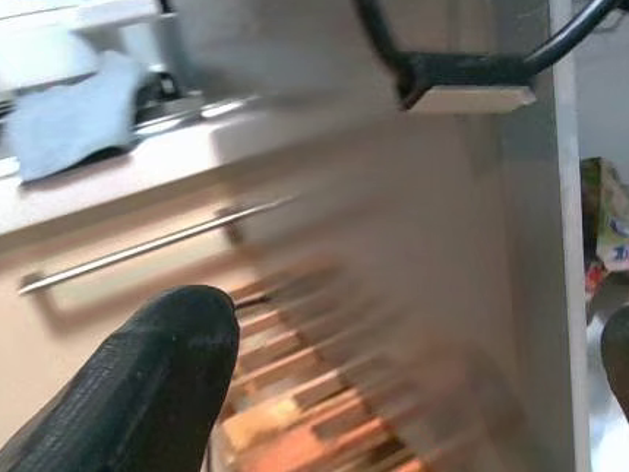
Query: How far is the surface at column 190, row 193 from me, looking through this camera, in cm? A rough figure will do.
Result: 58
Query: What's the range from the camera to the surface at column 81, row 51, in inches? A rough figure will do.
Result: 31
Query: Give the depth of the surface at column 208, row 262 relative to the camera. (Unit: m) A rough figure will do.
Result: 0.61
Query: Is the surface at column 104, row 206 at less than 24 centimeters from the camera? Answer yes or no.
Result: No
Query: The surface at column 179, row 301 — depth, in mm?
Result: 91
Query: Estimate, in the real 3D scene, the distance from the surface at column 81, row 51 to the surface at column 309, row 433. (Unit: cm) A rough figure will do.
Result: 61
